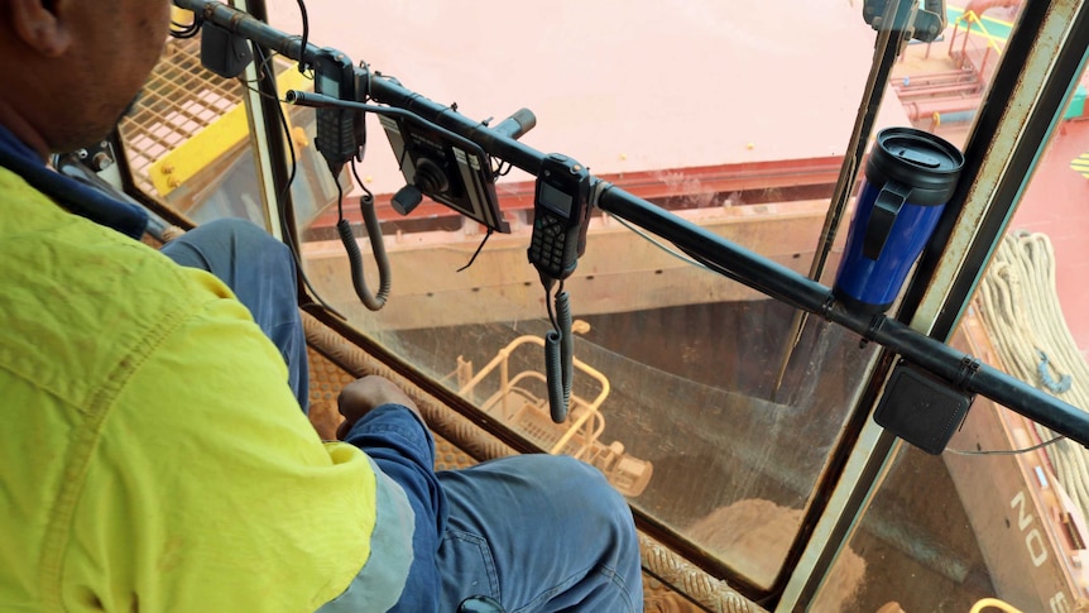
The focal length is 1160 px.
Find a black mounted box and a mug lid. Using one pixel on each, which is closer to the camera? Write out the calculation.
Black mounted box: at (921, 407), depth ≈ 116.6 cm
Mug lid: at (916, 163), depth ≈ 105.7 cm
Depths: 105.7 < 116.6
Closer to the camera: mug lid
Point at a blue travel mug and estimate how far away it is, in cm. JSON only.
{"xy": [895, 215], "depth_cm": 105.6}
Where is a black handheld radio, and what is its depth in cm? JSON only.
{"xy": [560, 216], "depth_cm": 123.7}
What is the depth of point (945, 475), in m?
1.431
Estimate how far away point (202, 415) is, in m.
0.778
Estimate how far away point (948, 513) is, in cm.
148.1
